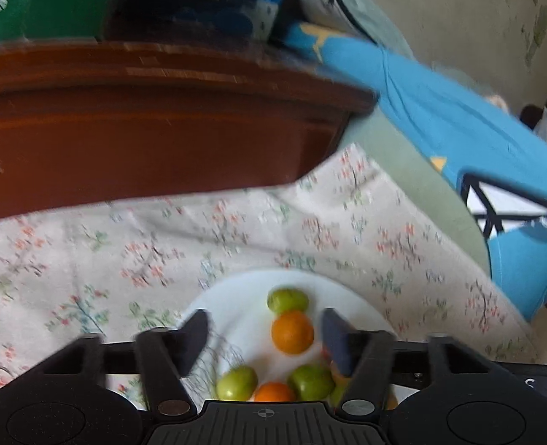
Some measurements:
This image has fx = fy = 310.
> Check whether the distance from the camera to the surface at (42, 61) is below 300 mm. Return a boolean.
True
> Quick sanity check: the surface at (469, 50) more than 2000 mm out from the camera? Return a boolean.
False
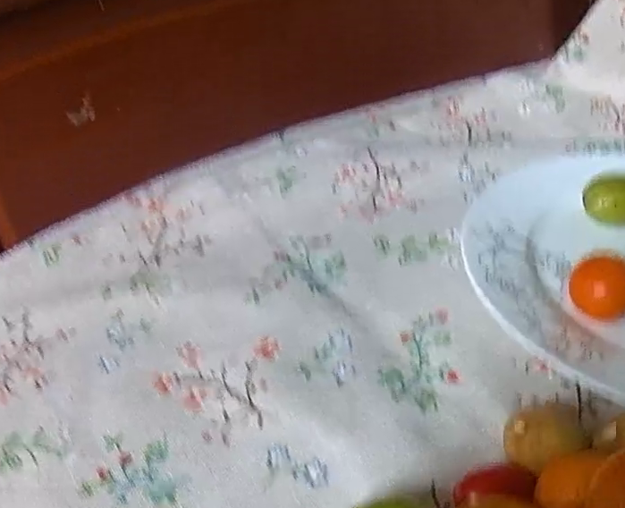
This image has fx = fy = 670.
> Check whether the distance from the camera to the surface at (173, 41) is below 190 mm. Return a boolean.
False
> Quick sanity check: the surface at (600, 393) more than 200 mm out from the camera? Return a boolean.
True
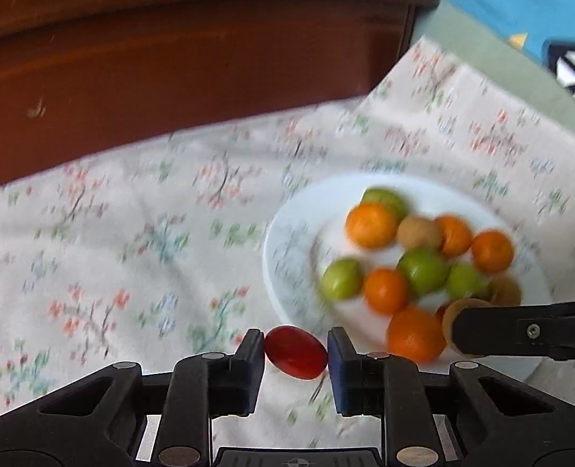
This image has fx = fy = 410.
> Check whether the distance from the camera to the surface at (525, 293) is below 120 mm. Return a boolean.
False
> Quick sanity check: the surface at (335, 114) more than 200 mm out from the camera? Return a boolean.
True
